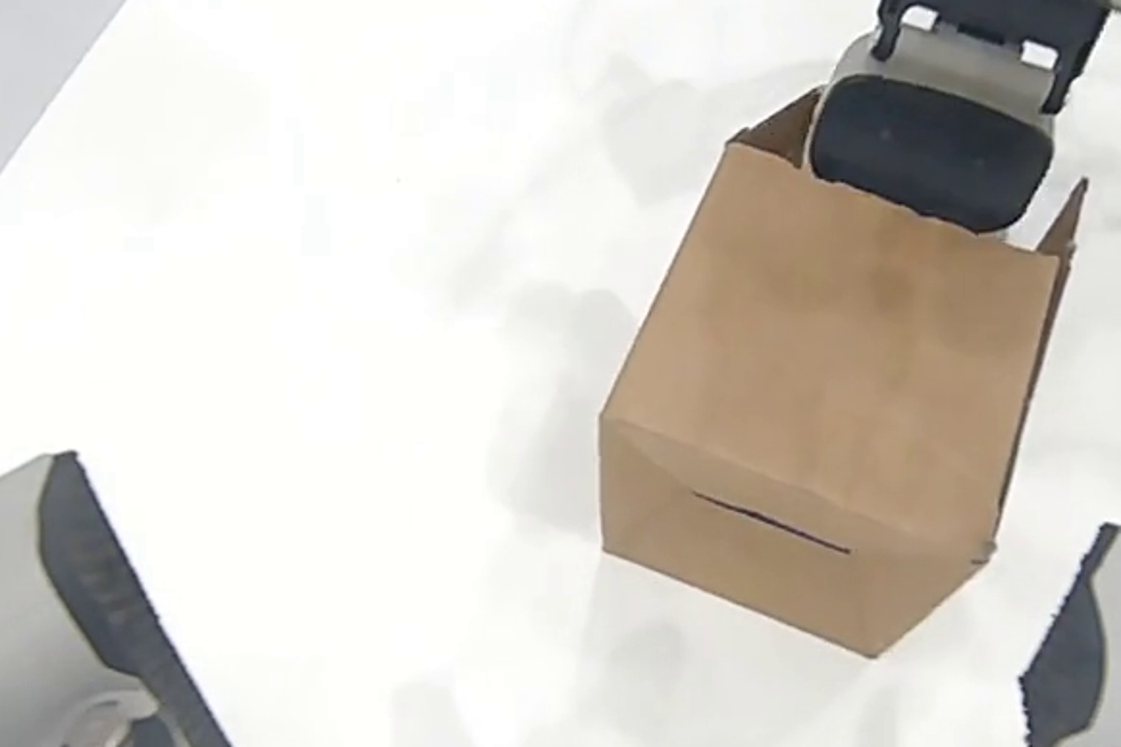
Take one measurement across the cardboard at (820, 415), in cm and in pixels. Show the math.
True span ≈ 10.4 cm
Edges: (752, 608), (895, 207)
Span in pixels = √((895 - 752)² + (608 - 207)²) = 426 px
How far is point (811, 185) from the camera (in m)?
0.208
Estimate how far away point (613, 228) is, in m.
0.304
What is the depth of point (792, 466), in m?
0.181
